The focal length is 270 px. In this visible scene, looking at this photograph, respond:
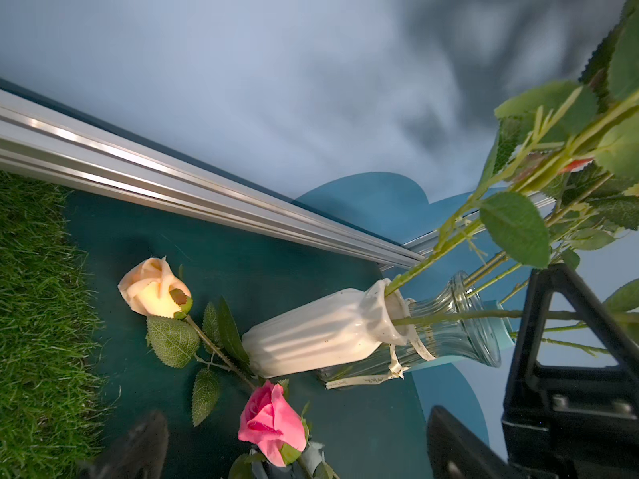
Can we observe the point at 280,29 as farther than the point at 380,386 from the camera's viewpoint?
No

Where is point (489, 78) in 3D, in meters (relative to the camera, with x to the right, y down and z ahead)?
(0.150, -0.134, 0.265)

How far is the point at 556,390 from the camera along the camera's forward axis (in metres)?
0.143

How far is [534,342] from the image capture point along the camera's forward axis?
0.158 m

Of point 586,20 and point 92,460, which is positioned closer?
point 92,460

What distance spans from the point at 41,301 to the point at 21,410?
0.205 ft

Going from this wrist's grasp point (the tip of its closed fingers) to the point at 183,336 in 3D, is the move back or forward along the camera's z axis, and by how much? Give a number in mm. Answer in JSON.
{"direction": "forward", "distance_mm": 128}

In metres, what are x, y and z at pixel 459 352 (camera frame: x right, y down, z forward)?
(0.138, 0.106, 0.272)

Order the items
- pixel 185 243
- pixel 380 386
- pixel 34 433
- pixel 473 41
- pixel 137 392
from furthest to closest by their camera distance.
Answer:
1. pixel 380 386
2. pixel 185 243
3. pixel 473 41
4. pixel 137 392
5. pixel 34 433

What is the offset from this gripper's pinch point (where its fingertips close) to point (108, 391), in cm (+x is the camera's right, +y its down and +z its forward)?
(-14.5, 4.7, 8.4)

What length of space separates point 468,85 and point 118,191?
0.999ft

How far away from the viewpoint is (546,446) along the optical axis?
13.4 cm

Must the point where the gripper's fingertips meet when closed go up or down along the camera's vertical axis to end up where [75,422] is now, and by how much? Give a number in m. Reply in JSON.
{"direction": "down", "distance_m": 0.055}

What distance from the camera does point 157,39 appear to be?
6.31 inches

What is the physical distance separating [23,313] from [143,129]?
145 mm

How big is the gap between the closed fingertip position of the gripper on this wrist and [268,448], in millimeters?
130

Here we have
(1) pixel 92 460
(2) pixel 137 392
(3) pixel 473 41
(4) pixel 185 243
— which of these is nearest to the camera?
(1) pixel 92 460

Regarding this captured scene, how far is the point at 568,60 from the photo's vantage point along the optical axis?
0.273 meters

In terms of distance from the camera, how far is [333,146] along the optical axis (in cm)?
28.5

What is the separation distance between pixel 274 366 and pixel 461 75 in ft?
0.983

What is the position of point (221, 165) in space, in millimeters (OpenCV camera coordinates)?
(-98, -68, 262)

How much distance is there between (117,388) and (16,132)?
166 millimetres

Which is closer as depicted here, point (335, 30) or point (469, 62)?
point (335, 30)

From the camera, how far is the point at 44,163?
149 millimetres

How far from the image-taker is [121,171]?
17.3cm

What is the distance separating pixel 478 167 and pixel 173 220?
407mm

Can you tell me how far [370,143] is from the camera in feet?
0.975
